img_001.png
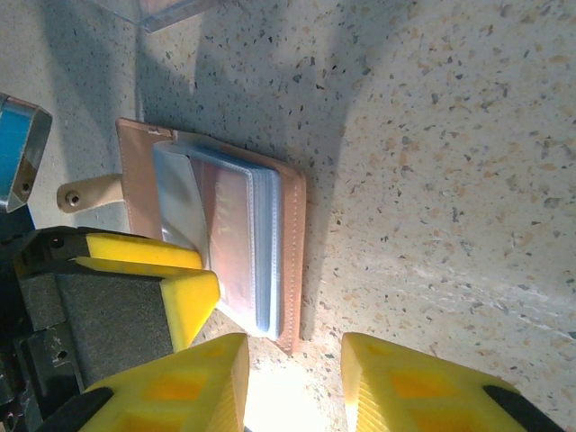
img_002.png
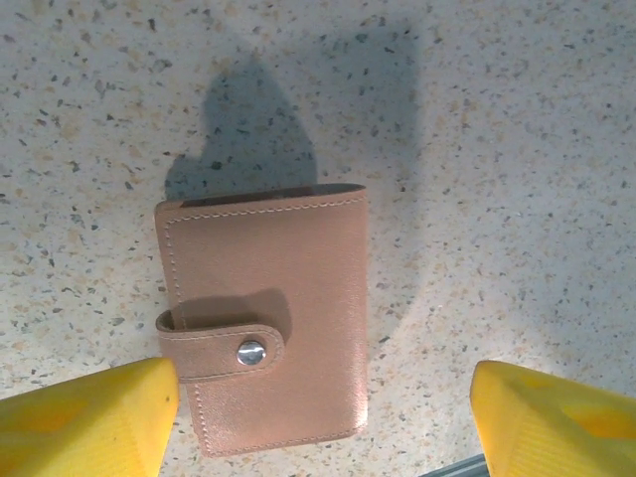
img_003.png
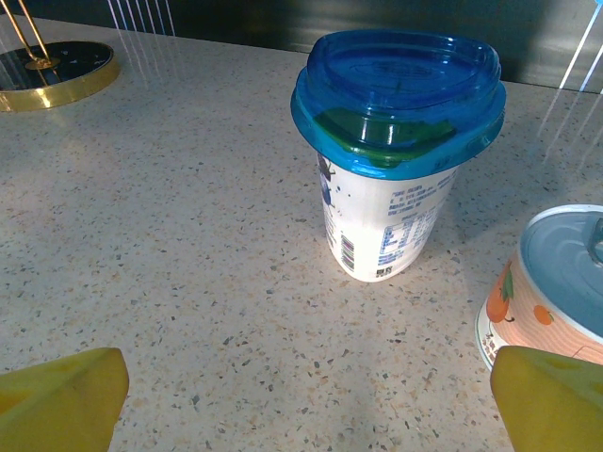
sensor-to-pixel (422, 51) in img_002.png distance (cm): 14.9
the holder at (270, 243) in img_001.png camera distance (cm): 16.4
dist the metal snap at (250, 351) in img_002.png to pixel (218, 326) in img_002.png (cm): 1.5
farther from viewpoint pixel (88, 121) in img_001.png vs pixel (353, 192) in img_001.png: pixel (88, 121) in img_001.png
